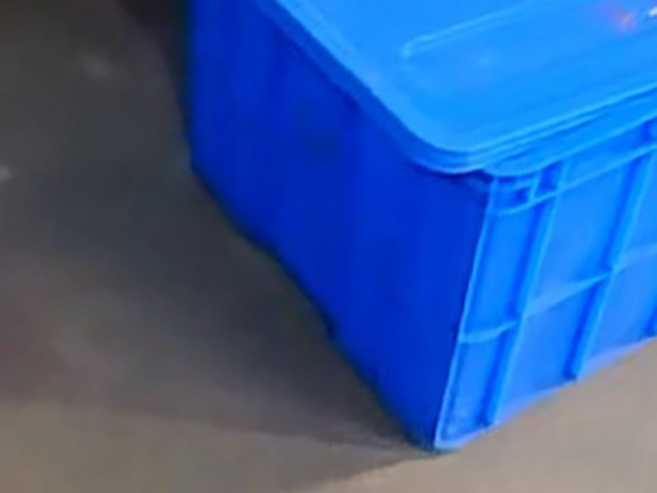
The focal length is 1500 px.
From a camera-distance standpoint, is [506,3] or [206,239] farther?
[206,239]

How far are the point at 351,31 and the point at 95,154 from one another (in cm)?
44.1

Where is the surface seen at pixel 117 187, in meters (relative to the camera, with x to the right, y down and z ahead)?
(-0.228, -0.064, 1.602)

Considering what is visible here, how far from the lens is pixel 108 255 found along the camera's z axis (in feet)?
5.18

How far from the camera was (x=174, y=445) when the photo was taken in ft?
4.60

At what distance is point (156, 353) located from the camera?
1.53 metres

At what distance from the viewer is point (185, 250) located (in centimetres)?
158.5

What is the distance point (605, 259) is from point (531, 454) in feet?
0.66

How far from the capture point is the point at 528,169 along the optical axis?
114.9 centimetres

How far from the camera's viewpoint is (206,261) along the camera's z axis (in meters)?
1.58

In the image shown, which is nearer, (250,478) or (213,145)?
(250,478)

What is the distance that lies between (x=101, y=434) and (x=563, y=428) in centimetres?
43.3

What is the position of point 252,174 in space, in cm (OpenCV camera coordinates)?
(-7.6, -7.3, 150.1)

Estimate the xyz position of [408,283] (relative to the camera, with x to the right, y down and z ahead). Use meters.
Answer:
(0.070, 0.033, 1.337)

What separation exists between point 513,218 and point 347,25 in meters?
0.23

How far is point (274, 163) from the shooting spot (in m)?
1.45

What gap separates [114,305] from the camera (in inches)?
61.44

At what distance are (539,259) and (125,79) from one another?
634mm

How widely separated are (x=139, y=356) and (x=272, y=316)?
143 mm

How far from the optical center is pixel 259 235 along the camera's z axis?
154.7 centimetres

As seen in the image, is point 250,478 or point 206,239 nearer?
point 250,478
